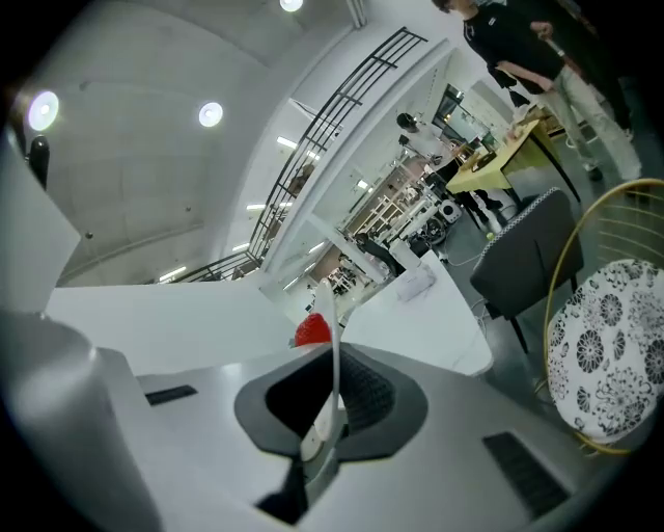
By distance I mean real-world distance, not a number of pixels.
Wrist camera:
<question>How far apart, point to point, are the spot at (433, 231) and the spot at (283, 233)?</question>
<answer>3.35 meters</answer>
<question>Work out how far the spot at (391, 348) is from the camera's viewpoint.</question>
<answer>0.47 meters</answer>
<question>From the camera, how far is the spot at (291, 137)?</question>
<answer>4.53 meters</answer>
